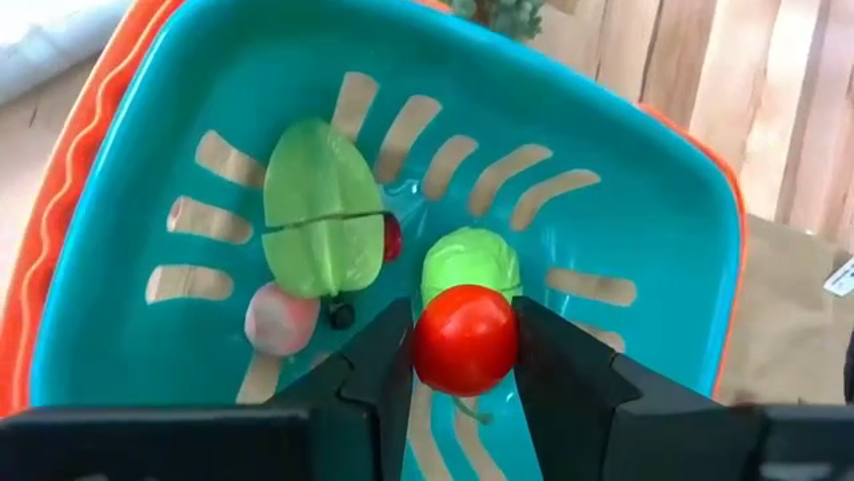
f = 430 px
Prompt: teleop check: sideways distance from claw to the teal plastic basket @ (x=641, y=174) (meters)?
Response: 0.076 m to the right, roughly.

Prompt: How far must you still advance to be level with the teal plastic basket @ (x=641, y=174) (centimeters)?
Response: Close to 7.9 cm.

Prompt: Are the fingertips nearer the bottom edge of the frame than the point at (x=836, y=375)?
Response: No.

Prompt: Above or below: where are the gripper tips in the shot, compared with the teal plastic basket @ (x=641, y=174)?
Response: In the shot, the gripper tips are below the teal plastic basket @ (x=641, y=174).

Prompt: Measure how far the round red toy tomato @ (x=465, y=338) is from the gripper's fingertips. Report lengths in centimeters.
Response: Something like 1.6 cm.

